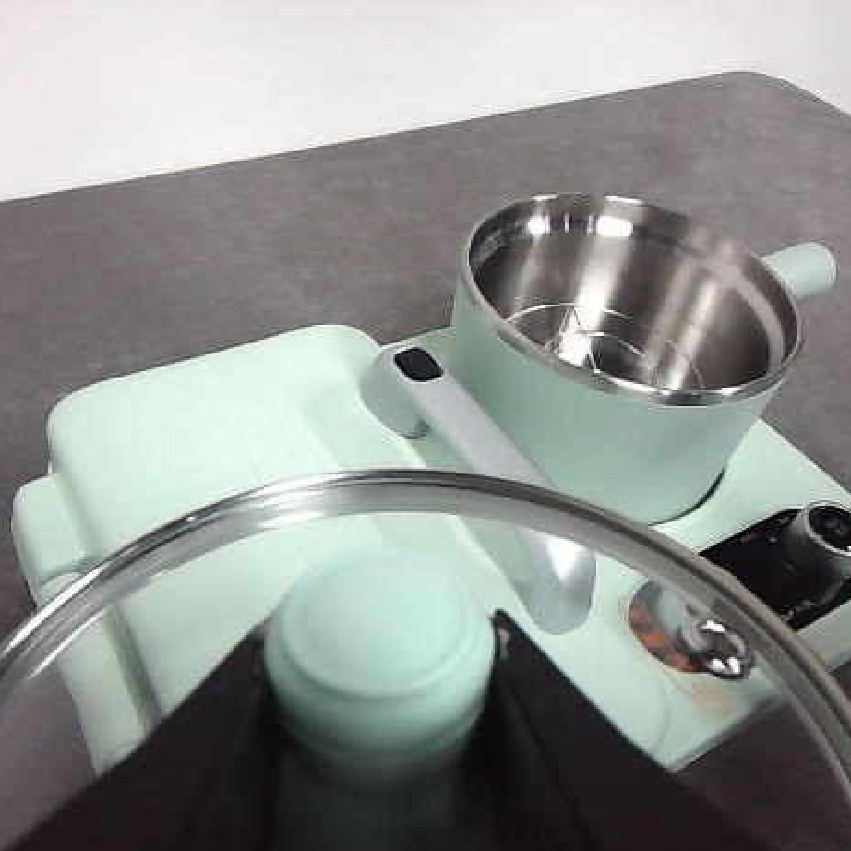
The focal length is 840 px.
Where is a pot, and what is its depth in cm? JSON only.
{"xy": [623, 336], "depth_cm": 46.2}
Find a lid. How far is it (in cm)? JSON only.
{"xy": [176, 591], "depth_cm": 31.8}
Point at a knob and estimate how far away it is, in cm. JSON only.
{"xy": [824, 539], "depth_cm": 38.5}
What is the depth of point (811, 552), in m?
0.39
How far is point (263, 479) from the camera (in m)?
0.35
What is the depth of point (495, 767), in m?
0.10
